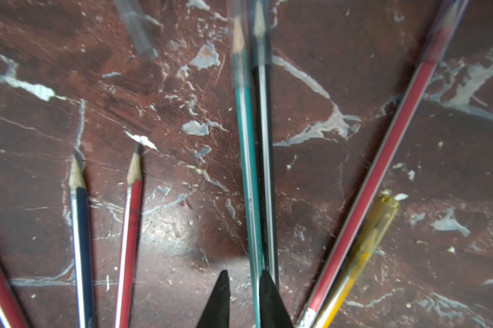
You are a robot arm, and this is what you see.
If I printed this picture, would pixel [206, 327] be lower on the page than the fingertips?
Yes.

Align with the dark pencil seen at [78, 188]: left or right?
Left.

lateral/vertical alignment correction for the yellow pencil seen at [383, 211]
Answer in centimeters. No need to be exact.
Right by 8 cm, up by 2 cm.

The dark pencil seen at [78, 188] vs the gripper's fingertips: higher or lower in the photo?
Higher.

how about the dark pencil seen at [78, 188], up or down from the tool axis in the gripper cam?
Up.

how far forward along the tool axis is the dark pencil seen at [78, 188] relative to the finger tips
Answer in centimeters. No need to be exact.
Approx. 2 cm.

